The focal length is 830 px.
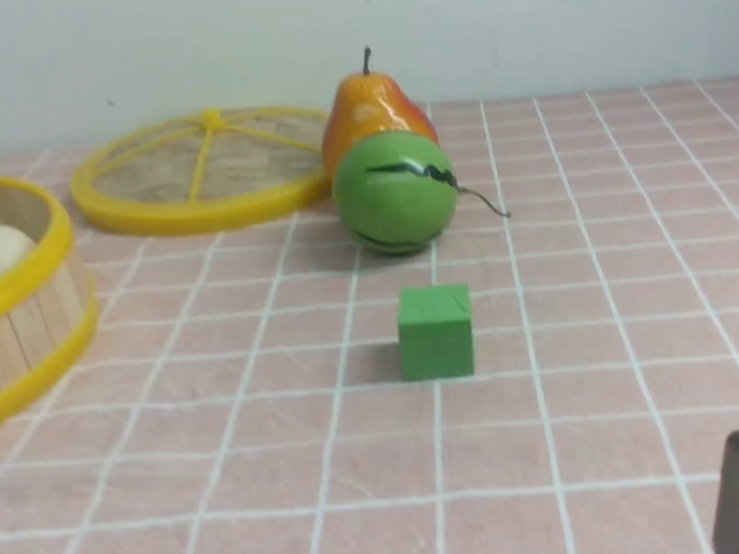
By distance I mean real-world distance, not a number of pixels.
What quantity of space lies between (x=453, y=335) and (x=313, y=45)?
0.454 metres

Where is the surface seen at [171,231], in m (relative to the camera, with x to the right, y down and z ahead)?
(-0.139, -0.032, 0.606)

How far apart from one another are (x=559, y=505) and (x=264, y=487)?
12.5cm

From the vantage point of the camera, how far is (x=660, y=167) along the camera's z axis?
0.603 metres

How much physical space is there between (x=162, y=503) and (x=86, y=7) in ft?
1.783

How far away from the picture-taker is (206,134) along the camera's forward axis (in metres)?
0.679

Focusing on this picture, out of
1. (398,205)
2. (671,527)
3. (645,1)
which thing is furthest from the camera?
(645,1)

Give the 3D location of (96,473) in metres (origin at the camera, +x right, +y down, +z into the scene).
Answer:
(-0.122, 0.088, 0.386)

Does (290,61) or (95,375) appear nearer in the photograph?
(95,375)

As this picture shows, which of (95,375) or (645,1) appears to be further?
(645,1)

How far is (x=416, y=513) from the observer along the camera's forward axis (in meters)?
0.337

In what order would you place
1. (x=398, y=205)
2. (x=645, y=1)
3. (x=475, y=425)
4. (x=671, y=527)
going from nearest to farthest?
(x=671, y=527), (x=475, y=425), (x=398, y=205), (x=645, y=1)

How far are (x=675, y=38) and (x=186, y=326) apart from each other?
531mm

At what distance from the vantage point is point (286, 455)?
378 mm

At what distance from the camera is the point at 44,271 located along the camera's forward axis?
44.7cm

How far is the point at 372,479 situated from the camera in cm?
35.7

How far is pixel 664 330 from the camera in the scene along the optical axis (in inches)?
16.66

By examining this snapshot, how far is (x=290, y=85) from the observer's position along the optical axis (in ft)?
2.595

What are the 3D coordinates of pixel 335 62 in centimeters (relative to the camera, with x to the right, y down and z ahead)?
(-3.1, -19.8, 78.0)

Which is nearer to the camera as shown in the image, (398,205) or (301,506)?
(301,506)

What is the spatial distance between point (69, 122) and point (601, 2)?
1.650ft

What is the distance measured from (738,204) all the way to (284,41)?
16.94 inches

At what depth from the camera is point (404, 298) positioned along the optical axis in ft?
1.365
